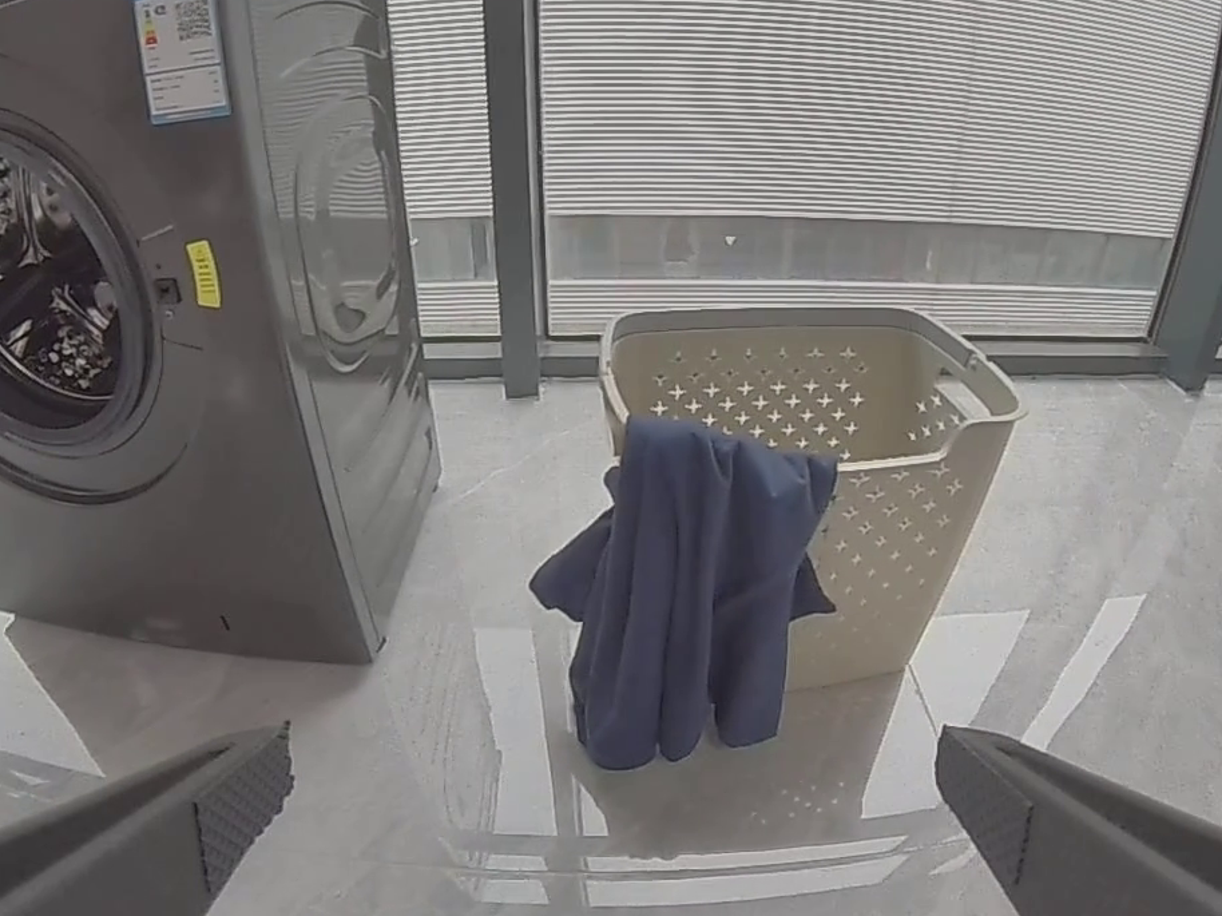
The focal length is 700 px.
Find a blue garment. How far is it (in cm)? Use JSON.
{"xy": [690, 593], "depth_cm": 54.7}
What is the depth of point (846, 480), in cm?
55.8
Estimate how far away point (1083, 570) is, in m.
0.85
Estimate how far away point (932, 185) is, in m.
1.26
